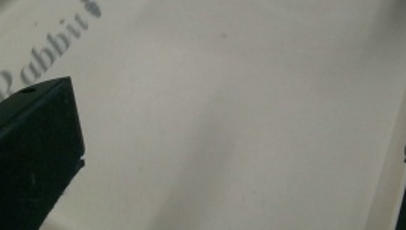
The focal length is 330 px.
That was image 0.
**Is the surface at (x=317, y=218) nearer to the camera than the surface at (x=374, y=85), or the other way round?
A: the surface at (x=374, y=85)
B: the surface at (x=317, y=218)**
B

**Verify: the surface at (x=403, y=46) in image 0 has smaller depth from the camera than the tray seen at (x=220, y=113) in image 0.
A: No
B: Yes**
A

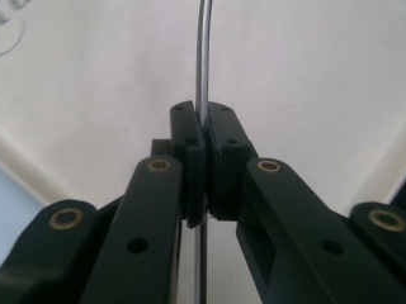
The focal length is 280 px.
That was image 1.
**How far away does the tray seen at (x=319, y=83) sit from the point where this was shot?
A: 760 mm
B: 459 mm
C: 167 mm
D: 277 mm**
C

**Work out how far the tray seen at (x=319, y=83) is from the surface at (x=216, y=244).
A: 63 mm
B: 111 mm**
B

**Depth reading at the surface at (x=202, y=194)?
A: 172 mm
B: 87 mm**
B

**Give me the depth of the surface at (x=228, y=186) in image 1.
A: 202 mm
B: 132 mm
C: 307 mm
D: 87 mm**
D

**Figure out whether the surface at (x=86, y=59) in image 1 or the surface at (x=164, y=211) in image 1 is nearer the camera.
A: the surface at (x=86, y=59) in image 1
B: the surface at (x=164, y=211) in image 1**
B

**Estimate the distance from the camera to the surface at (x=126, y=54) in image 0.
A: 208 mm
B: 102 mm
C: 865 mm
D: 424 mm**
A

